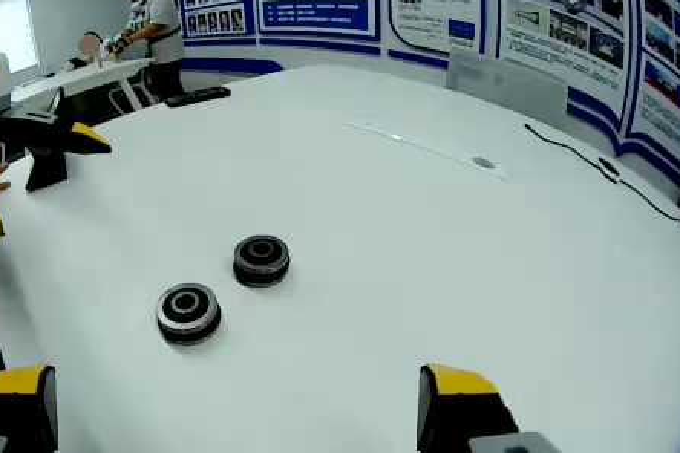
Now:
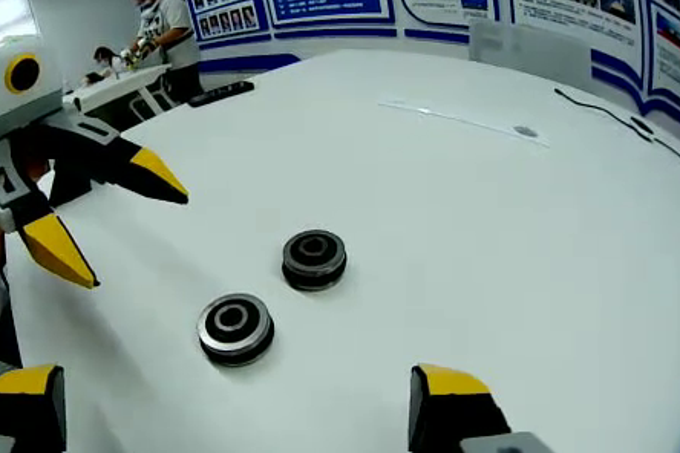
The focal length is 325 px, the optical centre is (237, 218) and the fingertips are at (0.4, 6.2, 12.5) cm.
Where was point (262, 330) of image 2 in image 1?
[210, 314]
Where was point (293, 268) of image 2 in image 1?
[242, 266]
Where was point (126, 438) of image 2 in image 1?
[88, 402]
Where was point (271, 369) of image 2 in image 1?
[217, 349]
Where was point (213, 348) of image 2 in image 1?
[168, 326]
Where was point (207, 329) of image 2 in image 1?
[164, 311]
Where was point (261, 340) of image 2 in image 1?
[209, 323]
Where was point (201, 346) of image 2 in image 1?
[158, 325]
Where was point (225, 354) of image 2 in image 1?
[178, 332]
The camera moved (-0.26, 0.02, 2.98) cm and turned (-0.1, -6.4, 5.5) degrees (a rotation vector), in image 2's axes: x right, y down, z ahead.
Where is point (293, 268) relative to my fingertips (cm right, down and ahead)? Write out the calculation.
Same point in image 1: (242, 266)
Lens distortion: too large to triangulate
Estimated depth ≈ 19.9 cm
Right of the camera = (x - centre x) * depth / focal length = (293 - 237) * 19.9 / 325 = 3.4 cm
Down from the camera = (y - centre y) * depth / focal length = (268 - 218) * 19.9 / 325 = 3.1 cm
Offset = (right, down, depth) - fingertips = (3.4, 3.1, 19.9) - (0.4, 6.2, 12.5) = (3.0, -3.1, 7.4) cm
Is that point where the fingertips would close? no
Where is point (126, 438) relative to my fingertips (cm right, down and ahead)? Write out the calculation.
Same point in image 1: (88, 402)
Lens distortion: too large to triangulate
Estimated depth ≈ 13.8 cm
Right of the camera ≈ -6.0 cm
Down from the camera ≈ 11.8 cm
Offset = (right, down, depth) - fingertips = (-6.0, 11.8, 13.8) - (0.4, 6.2, 12.5) = (-6.4, 5.6, 1.3) cm
Is that point where the fingertips would close? no
